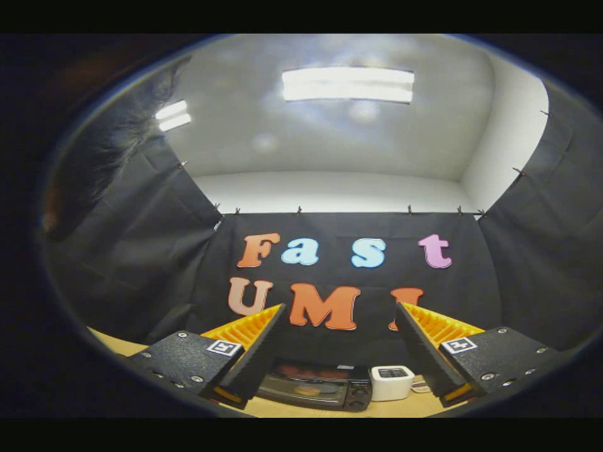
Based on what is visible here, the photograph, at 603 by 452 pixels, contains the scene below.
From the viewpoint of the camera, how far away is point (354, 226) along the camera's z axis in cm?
113.1

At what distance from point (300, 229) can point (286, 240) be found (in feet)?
0.515

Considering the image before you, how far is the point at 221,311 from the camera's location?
30.56 inches

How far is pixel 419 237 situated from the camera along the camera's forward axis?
2.846 ft

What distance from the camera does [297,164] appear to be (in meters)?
1.895

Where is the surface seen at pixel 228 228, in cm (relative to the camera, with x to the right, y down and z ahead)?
(-60.5, 1.9, 100.8)

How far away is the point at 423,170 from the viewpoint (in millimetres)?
1430

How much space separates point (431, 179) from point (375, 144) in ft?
4.561

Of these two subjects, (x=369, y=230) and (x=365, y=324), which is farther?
(x=369, y=230)

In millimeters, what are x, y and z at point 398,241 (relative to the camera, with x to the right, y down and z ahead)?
(833, 139, 943)

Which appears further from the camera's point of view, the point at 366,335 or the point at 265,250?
the point at 265,250

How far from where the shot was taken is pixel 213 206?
856 millimetres

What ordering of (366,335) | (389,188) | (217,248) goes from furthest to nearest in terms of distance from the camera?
(389,188) → (217,248) → (366,335)

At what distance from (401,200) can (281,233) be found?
5.409ft

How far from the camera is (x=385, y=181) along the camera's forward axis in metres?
1.672

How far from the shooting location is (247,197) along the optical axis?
1645 mm

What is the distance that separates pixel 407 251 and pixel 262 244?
122.9cm
